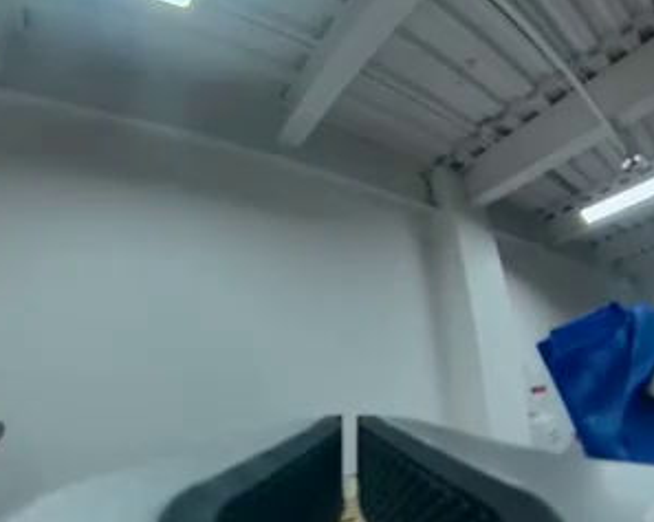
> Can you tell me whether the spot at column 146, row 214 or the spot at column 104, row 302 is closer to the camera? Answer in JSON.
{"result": "spot at column 104, row 302"}
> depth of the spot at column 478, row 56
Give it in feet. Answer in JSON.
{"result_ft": 4.8}
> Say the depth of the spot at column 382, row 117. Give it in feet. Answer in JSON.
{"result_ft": 6.2}
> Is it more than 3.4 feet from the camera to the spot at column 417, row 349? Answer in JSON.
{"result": true}
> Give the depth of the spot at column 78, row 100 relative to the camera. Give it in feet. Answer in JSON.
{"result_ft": 3.8}
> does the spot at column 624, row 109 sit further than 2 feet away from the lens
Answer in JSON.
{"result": true}
